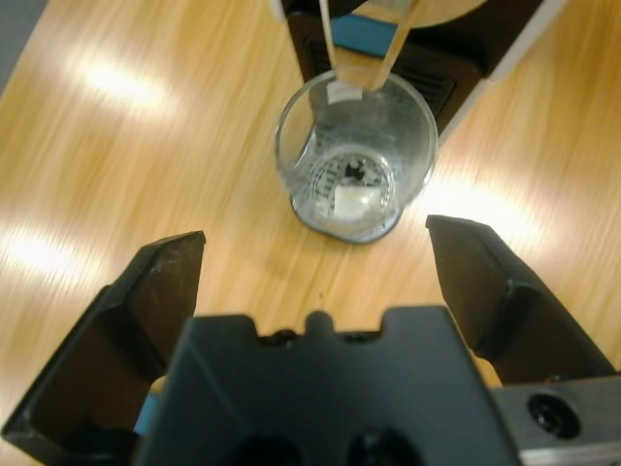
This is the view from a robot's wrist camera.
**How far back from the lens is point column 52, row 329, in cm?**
24.9

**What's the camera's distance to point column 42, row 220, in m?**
0.256

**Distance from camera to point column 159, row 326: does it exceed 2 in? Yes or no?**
Yes

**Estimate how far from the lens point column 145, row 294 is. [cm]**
7.8

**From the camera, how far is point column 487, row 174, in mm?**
223

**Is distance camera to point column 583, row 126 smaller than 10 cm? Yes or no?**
No

